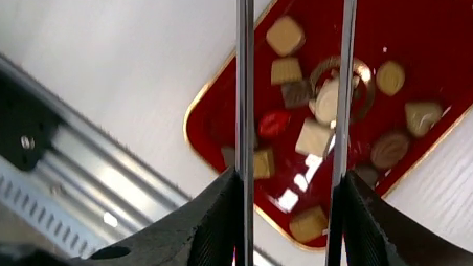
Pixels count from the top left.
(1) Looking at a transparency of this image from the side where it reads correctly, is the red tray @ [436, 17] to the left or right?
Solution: right
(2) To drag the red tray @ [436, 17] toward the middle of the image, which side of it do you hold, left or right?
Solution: left
